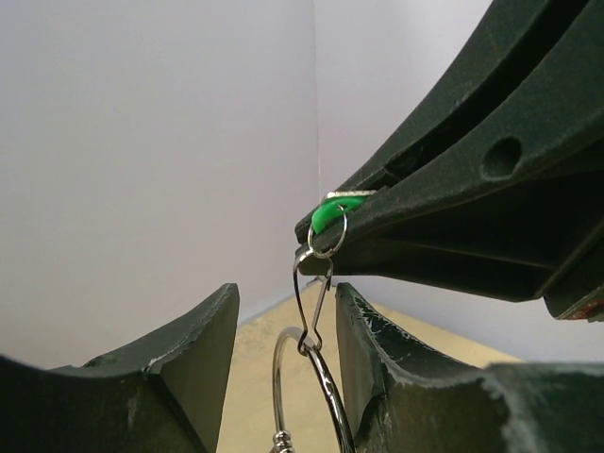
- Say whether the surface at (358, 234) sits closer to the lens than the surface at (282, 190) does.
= yes
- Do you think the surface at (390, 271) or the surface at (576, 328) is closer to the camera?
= surface at (390, 271)
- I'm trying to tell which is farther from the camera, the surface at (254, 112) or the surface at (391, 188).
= surface at (254, 112)
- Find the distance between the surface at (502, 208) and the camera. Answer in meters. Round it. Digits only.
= 0.10
